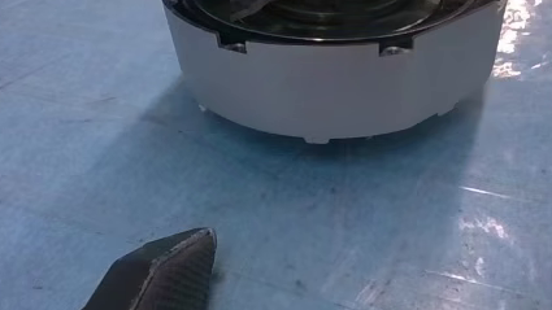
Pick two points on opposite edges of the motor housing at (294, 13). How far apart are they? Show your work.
True span ≈ 7.8 cm
Endpoints: (165, 13), (503, 13)
Span in pixels = 503 - 165 = 338 px
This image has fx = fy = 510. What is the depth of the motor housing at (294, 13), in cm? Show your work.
Distance from the camera = focal length · true span / span in pixels = 510 · 7.8 / 338 = 11.8 cm
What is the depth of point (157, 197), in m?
0.127
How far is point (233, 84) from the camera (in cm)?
11.7
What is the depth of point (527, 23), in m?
0.189
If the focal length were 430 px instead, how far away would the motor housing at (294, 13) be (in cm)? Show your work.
Distance from the camera = focal length · true span / span in pixels = 430 · 7.8 / 338 = 9.9 cm
